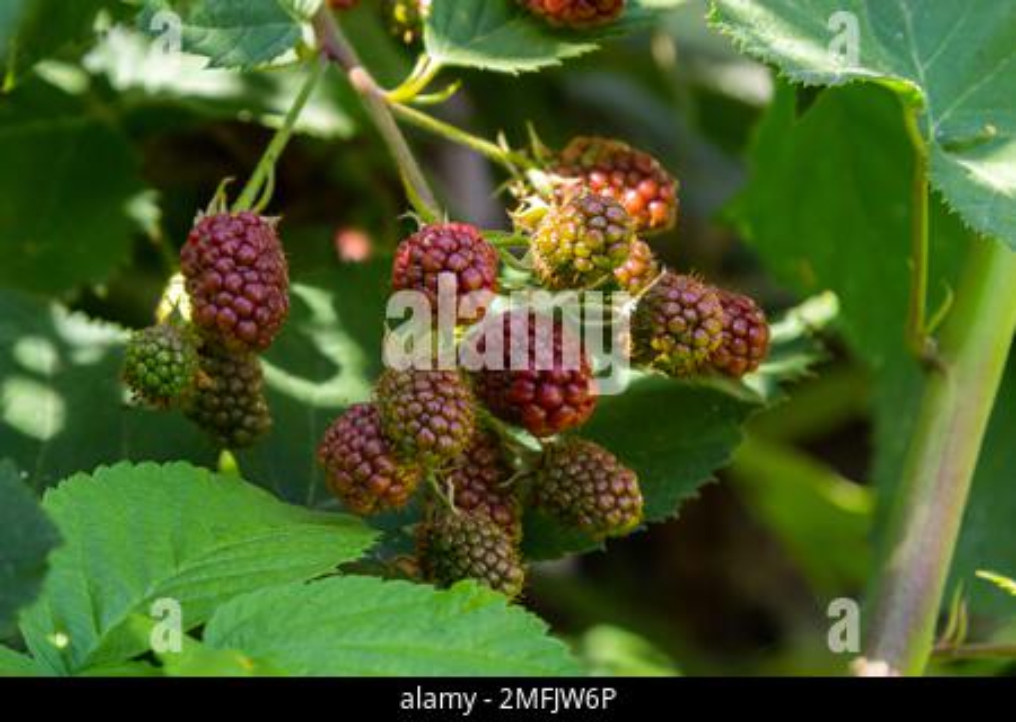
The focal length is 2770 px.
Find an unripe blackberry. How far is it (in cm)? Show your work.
Position in the image: (235, 280)
Endpoints: (224, 213), (251, 350)
Size in pixels = √((251 − 224)² + (350 − 213)²) = 140 px
Real size ≈ 2.2 cm
Depth = focal length × real size ÷ size in pixels = 2770 × 2.2 ÷ 140 = 43.5 cm
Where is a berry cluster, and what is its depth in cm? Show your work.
Position in the image: (531, 368)
Endpoints: (418, 571), (671, 179)
Size in pixels = √((671 − 418)² + (571 − 179)²) = 467 px
Real size ≈ 7.2 cm
Depth = focal length × real size ÷ size in pixels = 2770 × 7.2 ÷ 467 = 42.7 cm
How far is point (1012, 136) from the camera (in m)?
0.458
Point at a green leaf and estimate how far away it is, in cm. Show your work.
Position in the image: (387, 632)
Endpoints: (211, 623), (563, 646)
Size in pixels = √((563 − 211)² + (646 − 623)²) = 353 px
Real size ≈ 5.0 cm
Depth = focal length × real size ÷ size in pixels = 2770 × 5.0 ÷ 353 = 39.2 cm
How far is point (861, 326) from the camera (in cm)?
58.3
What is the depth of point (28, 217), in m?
0.561
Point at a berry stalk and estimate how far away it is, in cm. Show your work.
Position in the image: (375, 111)
Endpoints: (321, 7), (436, 217)
Size in pixels = √((436 − 321)² + (217 − 7)²) = 239 px
Real size ≈ 4.0 cm
Depth = focal length × real size ÷ size in pixels = 2770 × 4.0 ÷ 239 = 46.4 cm
